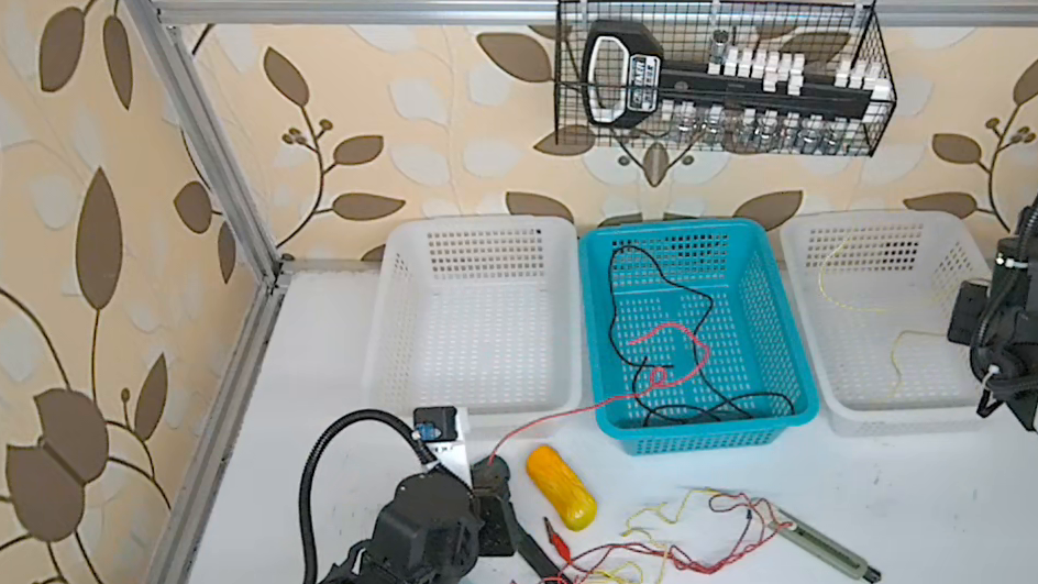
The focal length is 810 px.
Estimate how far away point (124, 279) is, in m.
0.916
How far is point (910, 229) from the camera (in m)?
1.157
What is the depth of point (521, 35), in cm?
97.5
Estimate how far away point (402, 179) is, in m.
1.143
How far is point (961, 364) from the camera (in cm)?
108.3
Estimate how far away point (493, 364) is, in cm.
111.3
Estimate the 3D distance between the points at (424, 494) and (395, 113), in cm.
63.0
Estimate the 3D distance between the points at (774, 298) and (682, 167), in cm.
22.9
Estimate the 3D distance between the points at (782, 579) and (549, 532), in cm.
27.1
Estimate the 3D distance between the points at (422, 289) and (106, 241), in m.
0.404
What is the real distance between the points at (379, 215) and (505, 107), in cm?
28.2
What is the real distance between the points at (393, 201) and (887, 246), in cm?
71.9
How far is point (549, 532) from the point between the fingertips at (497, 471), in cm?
16.9
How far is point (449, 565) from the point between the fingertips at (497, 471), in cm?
19.5
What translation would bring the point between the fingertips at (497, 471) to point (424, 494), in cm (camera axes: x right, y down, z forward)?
-2.8, -1.4, -20.5
